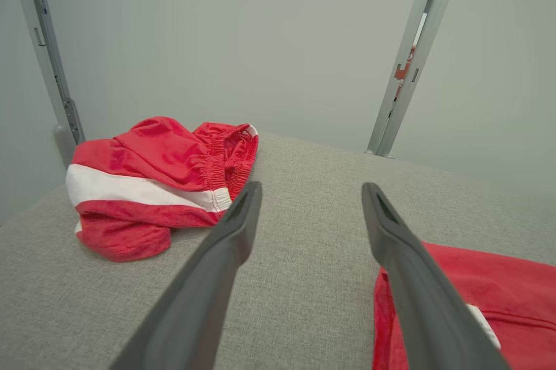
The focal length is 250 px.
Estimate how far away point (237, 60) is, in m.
0.697
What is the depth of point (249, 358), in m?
0.165
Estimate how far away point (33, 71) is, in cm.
50.7
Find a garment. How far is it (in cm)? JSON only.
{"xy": [156, 179], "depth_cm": 23.0}
